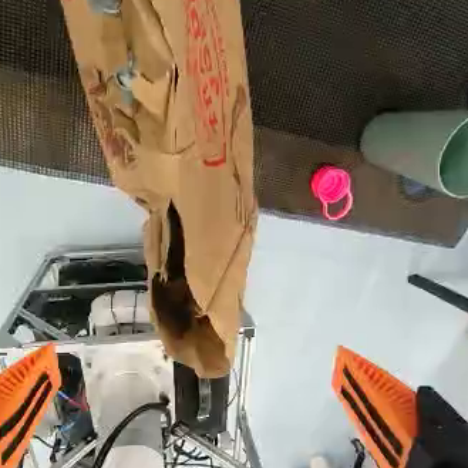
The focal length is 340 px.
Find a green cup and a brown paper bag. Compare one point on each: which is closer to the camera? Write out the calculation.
Green cup: at (434, 152), depth ≈ 35.9 cm
Brown paper bag: at (150, 2), depth ≈ 14.4 cm
Comparison: 14.4 < 35.9
Closer: brown paper bag
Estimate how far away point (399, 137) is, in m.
0.424
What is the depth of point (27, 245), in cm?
114.6
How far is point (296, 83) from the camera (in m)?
0.455
